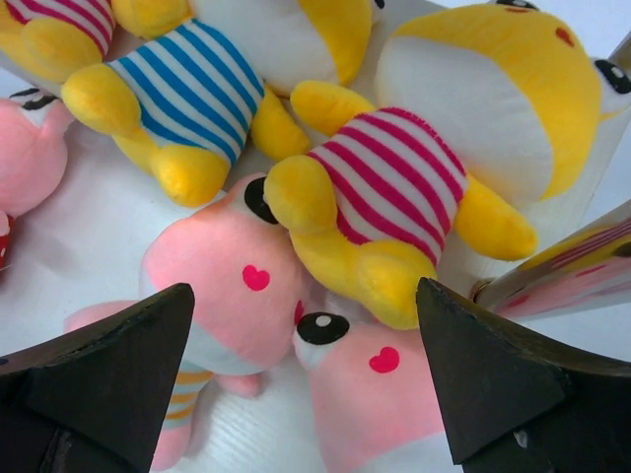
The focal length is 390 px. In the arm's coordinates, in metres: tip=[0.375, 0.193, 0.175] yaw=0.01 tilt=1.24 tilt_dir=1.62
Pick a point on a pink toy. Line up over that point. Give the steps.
Pink toy: at (376, 404)
Going straight down, the gripper lands at: (326, 322)
Offset right in the image ≈ 0.026 m
Offset up in the image ≈ -0.042 m
Image right, in the arm's axes = (cos(yaw), sin(yaw)) = (cos(0.01), sin(0.01)) = (1.000, 0.010)
Image up, in the arm's axes = (-sin(yaw), cos(yaw)) = (-0.010, 1.000)
Move = offset right · image right + offset up · image up = 0.026 · (1.000, 0.010) + (-0.042) · (-0.010, 1.000) = (0.026, -0.042) m
Target = tip + move = (0.375, 0.193) + (0.026, -0.042) = (0.401, 0.151) m
Distance to move = √(0.026² + (-0.042)²) = 0.049 m
Lined up already (within 0.02 m)? 0.049 ≥ 0.02, so no
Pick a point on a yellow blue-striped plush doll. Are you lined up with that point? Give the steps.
Yellow blue-striped plush doll: at (180, 102)
Going straight down, the gripper lands at: (326, 322)
Offset right in the image ≈ -0.067 m
Offset up in the image ≈ 0.105 m
Image right, in the arm's axes = (cos(yaw), sin(yaw)) = (cos(0.01), sin(0.01)) = (1.000, 0.010)
Image up, in the arm's axes = (-sin(yaw), cos(yaw)) = (-0.010, 1.000)
Move = offset right · image right + offset up · image up = -0.067 · (1.000, 0.010) + 0.105 · (-0.010, 1.000) = (-0.068, 0.104) m
Target = tip + move = (0.375, 0.193) + (-0.068, 0.104) = (0.307, 0.297) m
Distance to move = √((-0.068)² + 0.104²) = 0.124 m
Lined up (within 0.02 m)? 0.124 ≥ 0.02, so no
